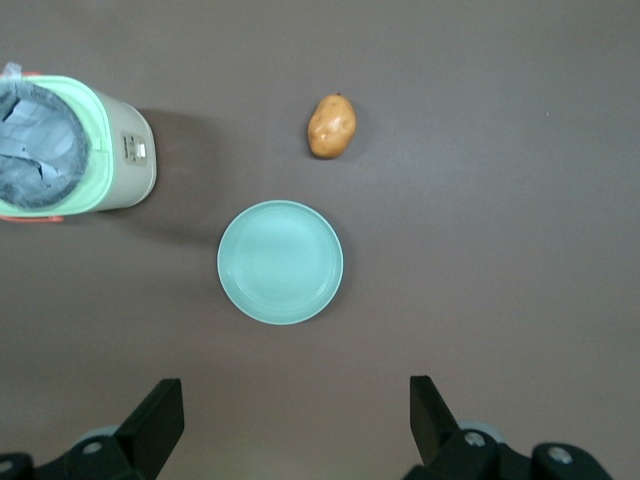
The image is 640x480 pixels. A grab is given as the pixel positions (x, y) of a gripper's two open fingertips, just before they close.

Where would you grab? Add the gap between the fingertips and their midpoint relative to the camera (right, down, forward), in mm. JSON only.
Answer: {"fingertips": [[306, 115], [357, 141]], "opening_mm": 85, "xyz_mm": [12, -168, 577]}

